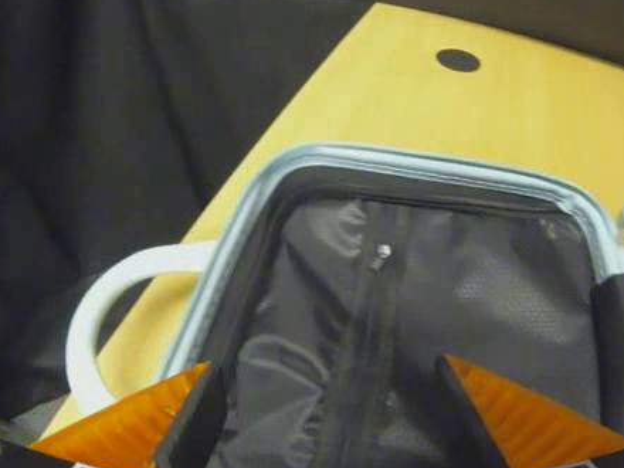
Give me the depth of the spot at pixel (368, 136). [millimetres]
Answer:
About 392 mm.
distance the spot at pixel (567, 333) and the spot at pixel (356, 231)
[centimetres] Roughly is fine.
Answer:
It's about 15 cm.
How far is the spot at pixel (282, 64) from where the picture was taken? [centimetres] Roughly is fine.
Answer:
The depth is 68 cm.
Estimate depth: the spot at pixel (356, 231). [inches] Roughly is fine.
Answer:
Around 11 in.
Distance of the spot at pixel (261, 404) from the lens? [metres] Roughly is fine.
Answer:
Close to 0.21 m.
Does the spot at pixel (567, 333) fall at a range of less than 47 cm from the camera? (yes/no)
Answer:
Yes.
